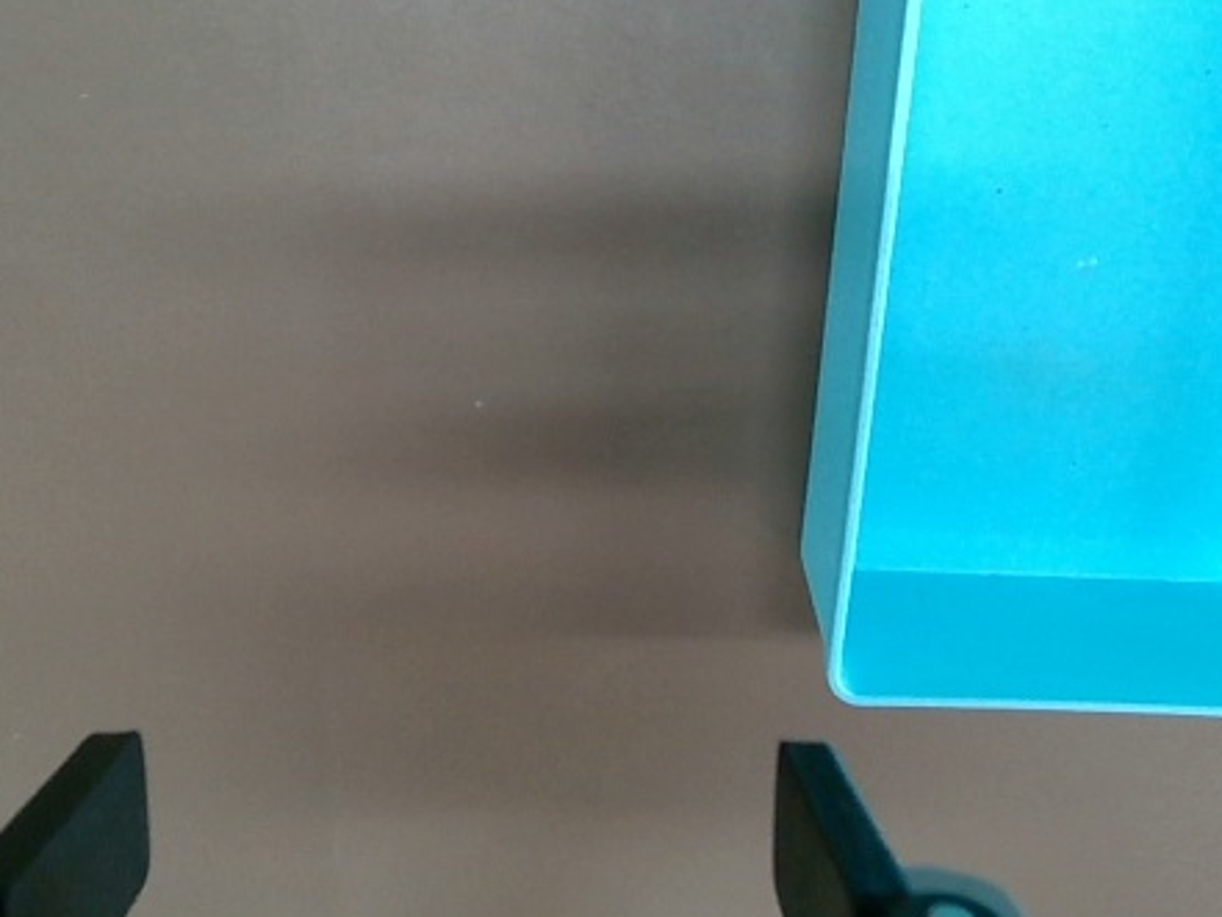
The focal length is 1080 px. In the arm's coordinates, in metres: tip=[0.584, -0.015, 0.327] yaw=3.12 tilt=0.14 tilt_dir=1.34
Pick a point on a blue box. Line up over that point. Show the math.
Blue box: pixel (1118, 441)
Where the gripper would land: (531, 328)
Error right in the image ≈ 0.270 m
Error up in the image ≈ -0.054 m
Image right, in the arm's axes = (cos(yaw), sin(yaw)) = (cos(3.12), sin(3.12)) = (-1.000, 0.022)
Image up, in the arm's axes = (-sin(yaw), cos(yaw)) = (-0.022, -1.000)
Move = error right * image right + error up * image up = 0.270 * (-1.000, 0.022) + (-0.054) * (-0.022, -1.000) = (-0.269, 0.060) m
New position = tip + move = (0.584, -0.015) + (-0.269, 0.060) = (0.315, 0.045) m
Length of the move = sqrt((-0.269)^2 + 0.060^2) = 0.276 m
Lined up to begin with (within 0.02 m)? 0.276 >= 0.02, so no
